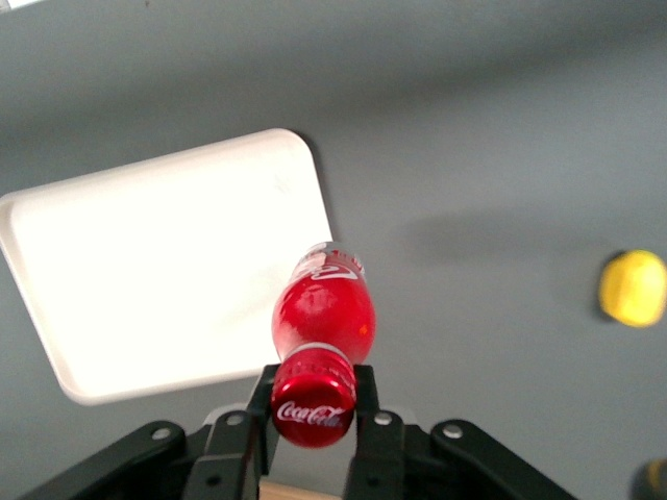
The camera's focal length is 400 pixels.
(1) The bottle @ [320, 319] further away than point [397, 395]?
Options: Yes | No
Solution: No
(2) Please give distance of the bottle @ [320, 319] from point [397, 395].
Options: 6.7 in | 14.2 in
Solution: 14.2 in
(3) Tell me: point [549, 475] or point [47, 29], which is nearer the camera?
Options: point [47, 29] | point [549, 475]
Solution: point [47, 29]
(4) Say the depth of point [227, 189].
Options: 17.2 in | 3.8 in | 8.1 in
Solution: 17.2 in
